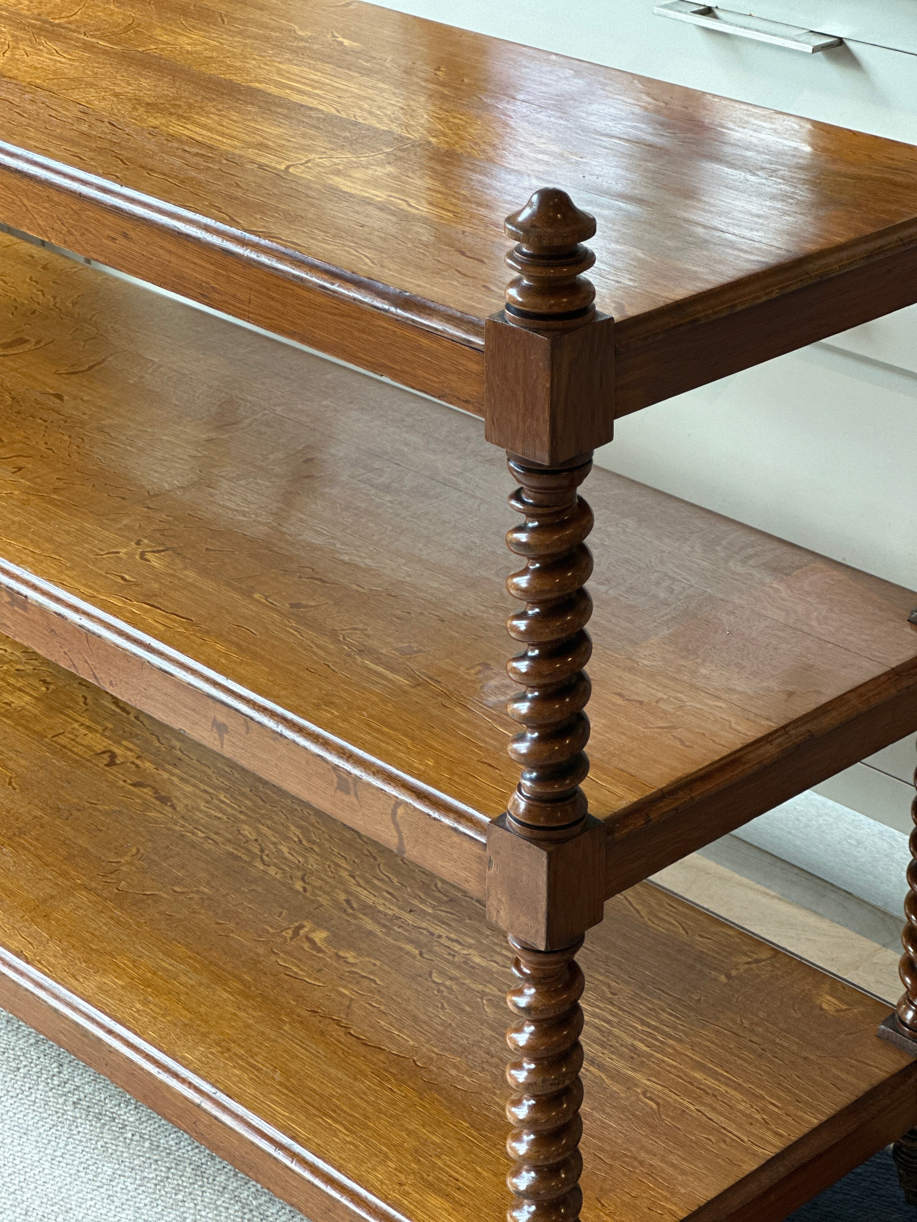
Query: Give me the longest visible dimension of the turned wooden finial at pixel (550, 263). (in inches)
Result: around 3.2in
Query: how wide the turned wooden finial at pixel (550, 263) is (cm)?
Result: Approximately 4.9cm.
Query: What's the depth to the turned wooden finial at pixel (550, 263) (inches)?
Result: Roughly 56.6in.
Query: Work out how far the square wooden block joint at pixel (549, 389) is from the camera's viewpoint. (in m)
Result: Around 1.460m.
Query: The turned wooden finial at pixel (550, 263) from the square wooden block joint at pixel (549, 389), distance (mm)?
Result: They're about 74mm apart.
